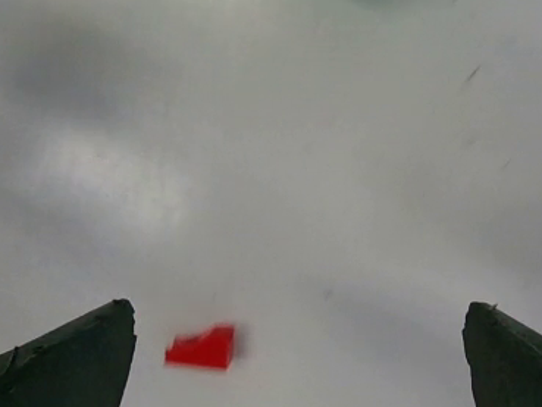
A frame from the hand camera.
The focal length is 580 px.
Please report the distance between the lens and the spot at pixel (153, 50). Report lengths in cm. ~27.8 centimetres
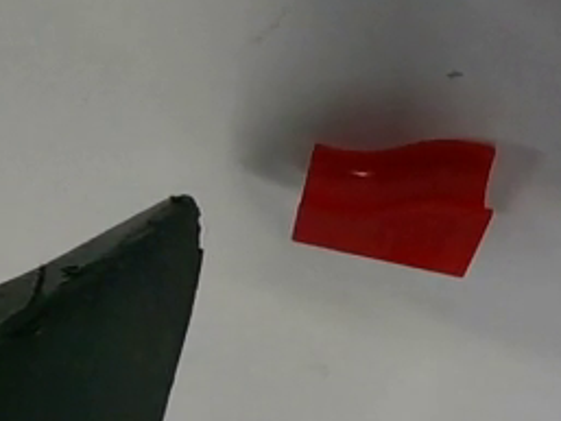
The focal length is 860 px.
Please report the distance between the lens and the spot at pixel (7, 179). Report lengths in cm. ~18.4 centimetres
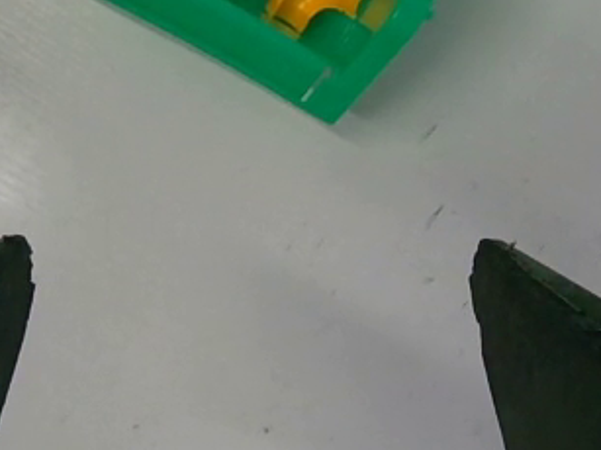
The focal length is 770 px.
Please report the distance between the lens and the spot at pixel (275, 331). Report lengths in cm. ~34.6 centimetres
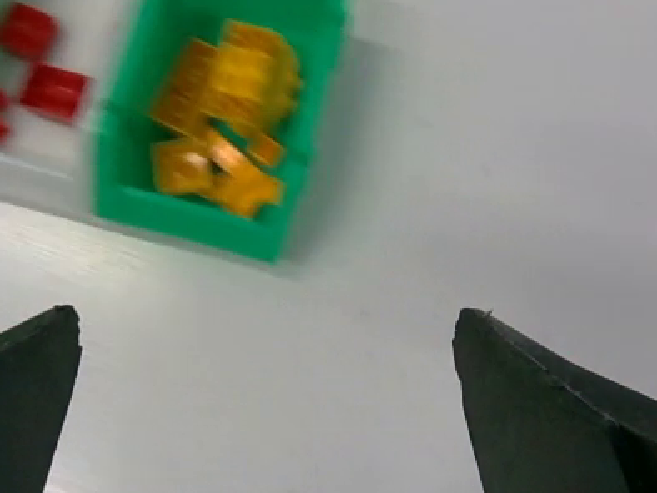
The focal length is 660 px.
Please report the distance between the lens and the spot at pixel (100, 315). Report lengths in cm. ~42.2 centimetres
